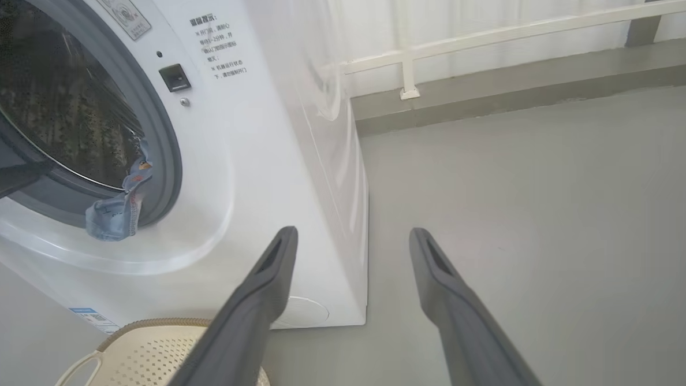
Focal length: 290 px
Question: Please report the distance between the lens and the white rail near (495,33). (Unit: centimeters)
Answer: Somewhere near 84.3 cm.

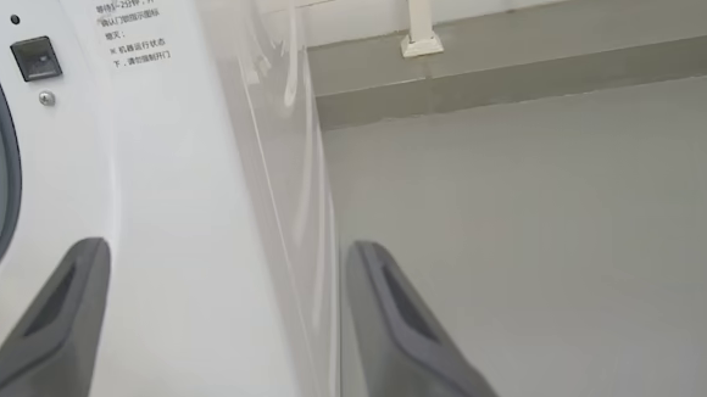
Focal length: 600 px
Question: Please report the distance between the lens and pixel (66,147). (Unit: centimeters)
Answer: Somewhere near 31.0 cm.

